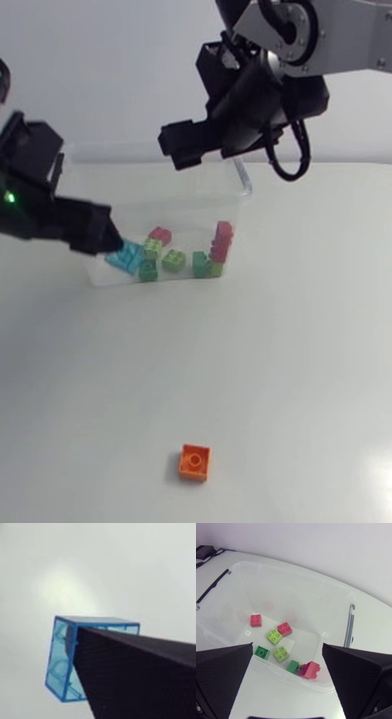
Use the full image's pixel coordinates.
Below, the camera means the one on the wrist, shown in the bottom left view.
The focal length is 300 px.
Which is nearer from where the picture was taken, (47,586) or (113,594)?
(47,586)

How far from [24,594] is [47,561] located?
0.06m

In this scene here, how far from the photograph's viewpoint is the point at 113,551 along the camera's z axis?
41.2 centimetres

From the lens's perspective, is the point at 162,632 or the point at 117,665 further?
the point at 162,632

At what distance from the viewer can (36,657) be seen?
12.15 inches

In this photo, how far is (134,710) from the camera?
0.254 feet

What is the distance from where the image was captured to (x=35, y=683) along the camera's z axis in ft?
0.99

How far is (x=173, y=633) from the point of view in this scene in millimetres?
428

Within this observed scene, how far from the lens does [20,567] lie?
328mm

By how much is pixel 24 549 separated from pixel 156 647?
0.963ft

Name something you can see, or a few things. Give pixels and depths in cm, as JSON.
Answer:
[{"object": "translucent blue brick", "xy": [66, 656], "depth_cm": 11.4}]

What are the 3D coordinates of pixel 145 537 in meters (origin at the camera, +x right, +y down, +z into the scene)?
(0.079, -0.123, 0.460)

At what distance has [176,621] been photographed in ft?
1.44

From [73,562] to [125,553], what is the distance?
0.302ft

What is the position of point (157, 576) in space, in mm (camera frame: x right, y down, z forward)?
(90, -61, 446)

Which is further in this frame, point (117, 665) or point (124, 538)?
point (124, 538)

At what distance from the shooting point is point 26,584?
326 millimetres

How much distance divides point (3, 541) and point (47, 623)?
10.7 centimetres
